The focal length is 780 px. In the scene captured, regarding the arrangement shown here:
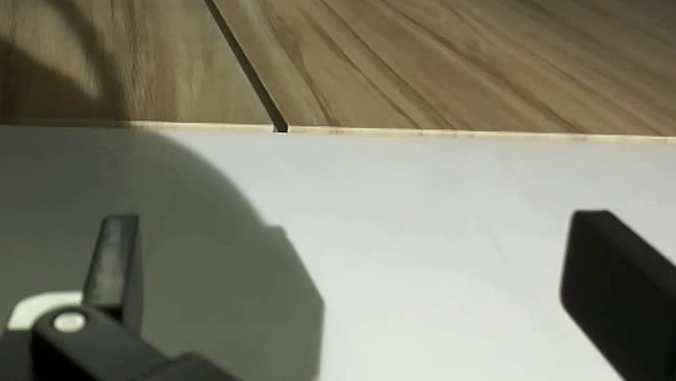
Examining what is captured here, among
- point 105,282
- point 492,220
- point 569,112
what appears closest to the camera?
point 105,282

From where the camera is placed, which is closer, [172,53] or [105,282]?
[105,282]

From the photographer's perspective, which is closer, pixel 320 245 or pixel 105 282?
pixel 105 282

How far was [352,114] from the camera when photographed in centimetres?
56.6

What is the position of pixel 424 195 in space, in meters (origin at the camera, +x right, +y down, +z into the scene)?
(0.052, 0.003, 0.494)

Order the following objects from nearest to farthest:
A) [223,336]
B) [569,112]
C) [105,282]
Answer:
[105,282] < [223,336] < [569,112]

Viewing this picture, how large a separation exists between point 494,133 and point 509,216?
0.362ft

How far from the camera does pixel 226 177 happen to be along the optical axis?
0.467m

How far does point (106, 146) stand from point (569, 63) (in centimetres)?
46.4

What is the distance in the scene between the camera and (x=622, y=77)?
750mm

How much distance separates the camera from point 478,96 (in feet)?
2.114

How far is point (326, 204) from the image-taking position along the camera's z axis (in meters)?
0.464

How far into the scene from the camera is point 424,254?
438mm

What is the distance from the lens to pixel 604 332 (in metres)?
0.155

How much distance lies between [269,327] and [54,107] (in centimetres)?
23.8

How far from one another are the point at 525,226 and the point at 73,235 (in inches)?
10.33

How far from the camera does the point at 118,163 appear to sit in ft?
1.490

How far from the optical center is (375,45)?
71.4 cm

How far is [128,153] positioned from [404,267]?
0.180m

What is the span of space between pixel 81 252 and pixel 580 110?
433 millimetres

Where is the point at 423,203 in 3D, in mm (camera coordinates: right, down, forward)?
(50, 7, 486)

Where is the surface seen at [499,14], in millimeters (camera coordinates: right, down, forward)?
(170, -189, 869)

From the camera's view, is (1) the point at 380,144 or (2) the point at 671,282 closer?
(2) the point at 671,282
